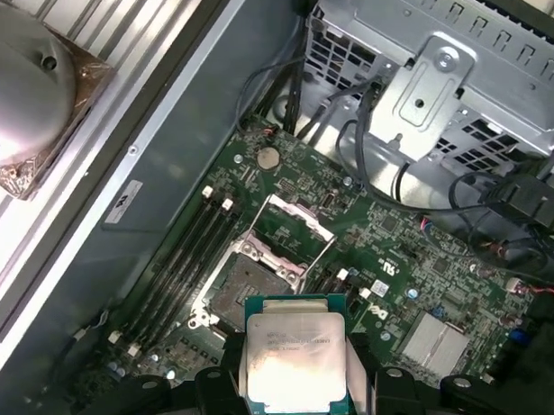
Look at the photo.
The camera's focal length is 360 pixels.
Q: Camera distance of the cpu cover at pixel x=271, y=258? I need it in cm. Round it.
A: Approx. 31 cm
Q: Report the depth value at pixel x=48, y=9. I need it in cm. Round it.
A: Approx. 36 cm
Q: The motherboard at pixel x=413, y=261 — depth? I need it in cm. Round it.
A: Approx. 32 cm
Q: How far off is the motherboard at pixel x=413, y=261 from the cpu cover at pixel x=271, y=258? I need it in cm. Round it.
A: Approx. 13 cm
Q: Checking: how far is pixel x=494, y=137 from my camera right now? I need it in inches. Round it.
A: Approx. 10 in
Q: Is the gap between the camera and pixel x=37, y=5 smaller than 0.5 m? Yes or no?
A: Yes
